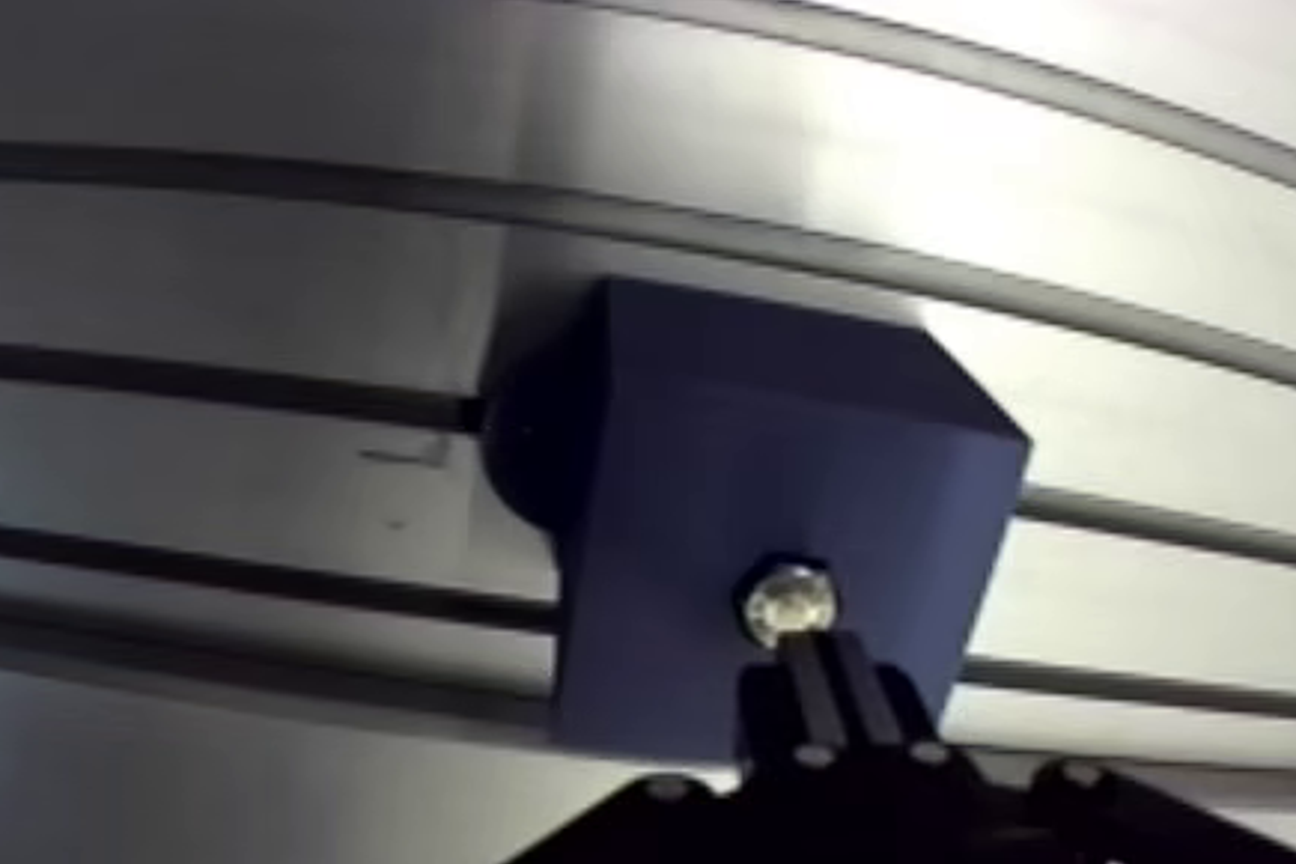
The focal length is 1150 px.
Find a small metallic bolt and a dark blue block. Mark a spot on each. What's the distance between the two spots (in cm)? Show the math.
Small metallic bolt: pixel (788, 594), depth ≈ 19.7 cm
Dark blue block: pixel (788, 436), depth ≈ 18.8 cm
Offset in the image plane ≈ 2.6 cm
Depth offset = 19.7 − 18.8 = 0.9 cm
Distance = √(offset in the image plane² + depth offset²) = √(2.6² + 0.9²) = 2.8 cm
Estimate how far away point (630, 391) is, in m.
0.184
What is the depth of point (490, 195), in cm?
24.2
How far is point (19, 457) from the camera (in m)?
0.259
